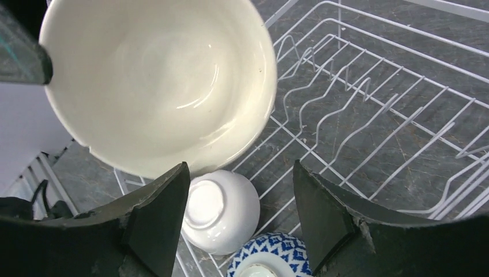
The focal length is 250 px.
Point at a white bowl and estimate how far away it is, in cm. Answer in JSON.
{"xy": [162, 88], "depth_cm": 16.0}
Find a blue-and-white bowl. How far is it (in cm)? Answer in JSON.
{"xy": [272, 255], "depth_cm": 25.0}
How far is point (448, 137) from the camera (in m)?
0.30
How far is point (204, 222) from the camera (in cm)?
29.1
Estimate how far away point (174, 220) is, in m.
0.12
